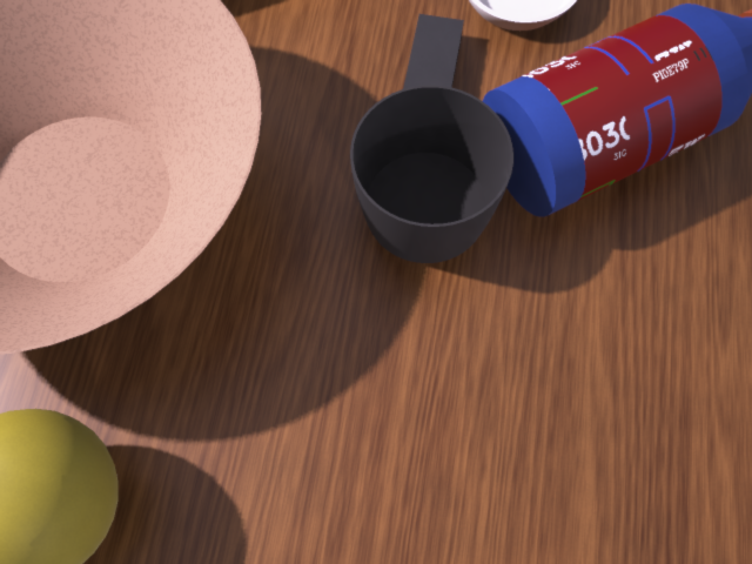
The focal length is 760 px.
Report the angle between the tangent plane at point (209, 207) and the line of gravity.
approximately 39 degrees
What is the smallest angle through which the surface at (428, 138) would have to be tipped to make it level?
approximately 82 degrees
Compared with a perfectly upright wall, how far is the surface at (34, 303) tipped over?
approximately 40 degrees
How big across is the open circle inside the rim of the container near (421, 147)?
approximately 0.067 m
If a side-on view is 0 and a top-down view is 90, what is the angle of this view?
approximately 68 degrees
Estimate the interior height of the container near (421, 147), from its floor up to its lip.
approximately 0.047 m
